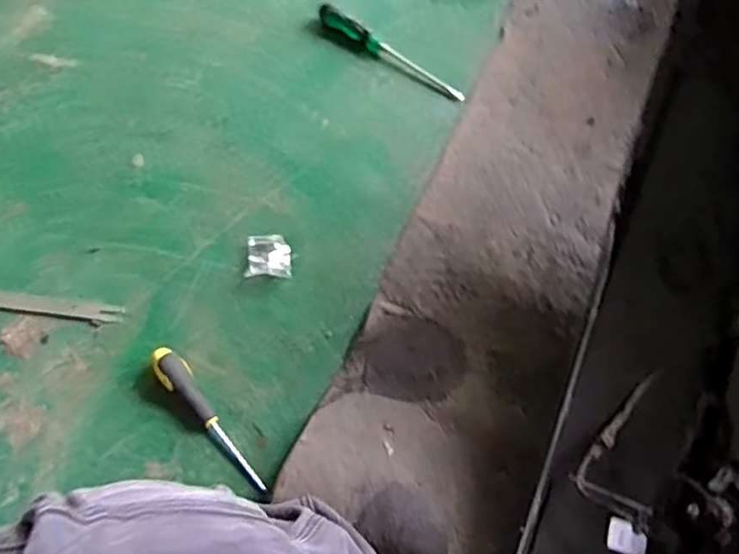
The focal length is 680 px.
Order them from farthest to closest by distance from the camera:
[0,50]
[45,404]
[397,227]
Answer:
[0,50] → [397,227] → [45,404]

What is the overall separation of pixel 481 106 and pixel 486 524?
573 millimetres

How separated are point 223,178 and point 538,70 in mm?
491

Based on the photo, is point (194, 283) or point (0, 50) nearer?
point (194, 283)

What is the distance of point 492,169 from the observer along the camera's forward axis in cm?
94.9

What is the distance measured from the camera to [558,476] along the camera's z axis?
2.546 feet

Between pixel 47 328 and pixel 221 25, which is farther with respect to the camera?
pixel 221 25

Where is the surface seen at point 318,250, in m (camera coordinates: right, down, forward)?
(-0.068, -0.035, 0.890)

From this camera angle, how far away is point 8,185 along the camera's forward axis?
0.920 metres

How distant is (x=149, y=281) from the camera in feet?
2.830

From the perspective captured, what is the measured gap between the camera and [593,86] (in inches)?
39.54

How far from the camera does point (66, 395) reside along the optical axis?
0.798 m

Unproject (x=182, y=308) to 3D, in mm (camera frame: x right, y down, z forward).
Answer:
(-237, 40, 850)

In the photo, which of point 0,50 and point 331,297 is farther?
point 0,50

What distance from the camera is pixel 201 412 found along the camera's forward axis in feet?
2.540

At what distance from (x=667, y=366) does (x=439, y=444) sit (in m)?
0.278

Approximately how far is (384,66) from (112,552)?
86.8 centimetres

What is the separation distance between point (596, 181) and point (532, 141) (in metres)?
0.107

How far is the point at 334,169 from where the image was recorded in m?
0.940

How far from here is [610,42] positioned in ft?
3.390

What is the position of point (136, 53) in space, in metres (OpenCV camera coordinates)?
(-0.356, -0.342, 1.019)

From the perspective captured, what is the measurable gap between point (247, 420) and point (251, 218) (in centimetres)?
27.2

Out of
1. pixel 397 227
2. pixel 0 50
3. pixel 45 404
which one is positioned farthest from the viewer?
pixel 0 50
